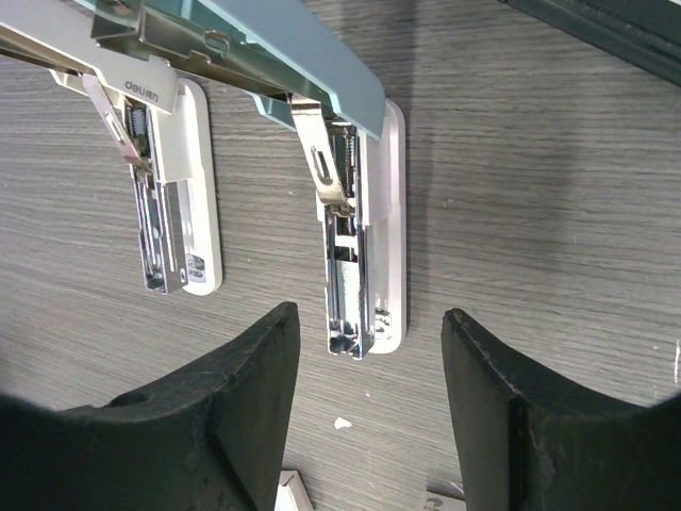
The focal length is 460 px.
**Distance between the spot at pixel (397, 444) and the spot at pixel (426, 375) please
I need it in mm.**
45 millimetres.

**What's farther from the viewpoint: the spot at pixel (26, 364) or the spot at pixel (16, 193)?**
The spot at pixel (26, 364).

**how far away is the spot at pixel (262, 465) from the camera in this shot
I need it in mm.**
100 millimetres.

